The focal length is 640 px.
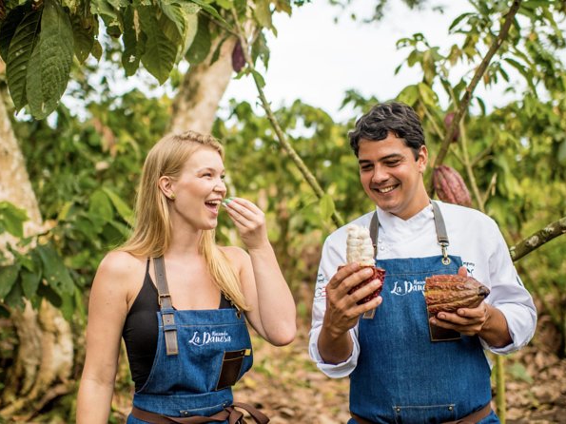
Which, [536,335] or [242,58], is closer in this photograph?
[242,58]

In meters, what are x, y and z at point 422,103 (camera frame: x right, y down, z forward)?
(0.58, -0.45, 2.64)

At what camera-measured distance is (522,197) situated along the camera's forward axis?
4.00m

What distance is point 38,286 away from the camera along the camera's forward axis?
9.17ft

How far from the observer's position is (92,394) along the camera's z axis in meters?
1.77

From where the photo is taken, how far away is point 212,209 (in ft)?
6.34

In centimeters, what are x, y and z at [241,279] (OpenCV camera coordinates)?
(-13, 21, 204)

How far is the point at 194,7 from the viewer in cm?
134

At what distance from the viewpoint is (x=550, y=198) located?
19.0ft

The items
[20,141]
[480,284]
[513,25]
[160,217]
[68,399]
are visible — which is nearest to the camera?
[480,284]

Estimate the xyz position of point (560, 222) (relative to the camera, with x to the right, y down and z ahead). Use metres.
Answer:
(0.85, 0.03, 1.95)

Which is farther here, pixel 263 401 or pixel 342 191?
pixel 342 191

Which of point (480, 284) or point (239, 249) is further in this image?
point (239, 249)

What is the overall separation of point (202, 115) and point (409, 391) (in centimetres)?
246

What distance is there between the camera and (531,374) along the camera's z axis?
15.3ft

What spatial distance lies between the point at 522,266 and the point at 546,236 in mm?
3053

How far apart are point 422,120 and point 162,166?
1.41m

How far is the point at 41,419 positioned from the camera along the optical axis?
363 cm

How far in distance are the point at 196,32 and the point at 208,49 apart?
0.11 meters

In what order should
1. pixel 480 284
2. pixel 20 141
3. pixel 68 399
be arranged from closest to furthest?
1. pixel 480 284
2. pixel 68 399
3. pixel 20 141

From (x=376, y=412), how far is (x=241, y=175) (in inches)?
179

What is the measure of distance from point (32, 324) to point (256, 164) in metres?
2.95

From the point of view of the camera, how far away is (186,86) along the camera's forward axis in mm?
3853
